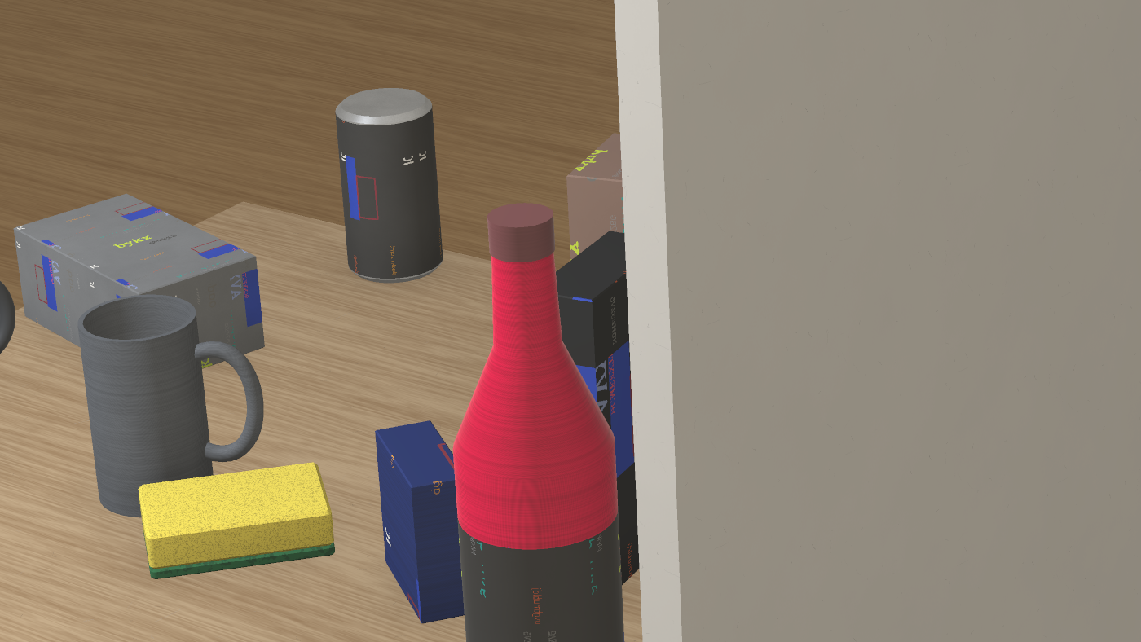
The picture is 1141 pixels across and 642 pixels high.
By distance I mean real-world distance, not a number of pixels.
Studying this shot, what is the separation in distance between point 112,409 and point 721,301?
0.64 metres

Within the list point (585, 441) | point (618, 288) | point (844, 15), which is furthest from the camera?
point (618, 288)

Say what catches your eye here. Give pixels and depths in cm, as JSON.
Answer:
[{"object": "mug", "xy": [154, 396], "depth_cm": 174.7}]

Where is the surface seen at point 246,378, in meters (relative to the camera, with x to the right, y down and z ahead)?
(-0.189, 0.033, 1.762)

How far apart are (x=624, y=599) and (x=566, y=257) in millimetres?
2194

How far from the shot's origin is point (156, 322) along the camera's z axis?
5.898ft

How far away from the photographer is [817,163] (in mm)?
1250

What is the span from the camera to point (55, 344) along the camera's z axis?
6.621ft

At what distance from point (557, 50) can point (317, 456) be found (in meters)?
2.81

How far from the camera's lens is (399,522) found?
165.4 cm

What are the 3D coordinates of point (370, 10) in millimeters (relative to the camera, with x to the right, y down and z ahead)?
(-319, -495, 4829)

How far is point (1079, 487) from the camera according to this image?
152.8cm

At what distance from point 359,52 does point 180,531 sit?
299.0 centimetres

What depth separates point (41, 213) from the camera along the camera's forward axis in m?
4.08

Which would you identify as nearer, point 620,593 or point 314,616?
point 620,593

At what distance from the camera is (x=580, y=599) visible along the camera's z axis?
1.41m

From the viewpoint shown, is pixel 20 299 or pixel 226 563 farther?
pixel 20 299

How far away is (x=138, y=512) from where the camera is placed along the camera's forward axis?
5.827 ft
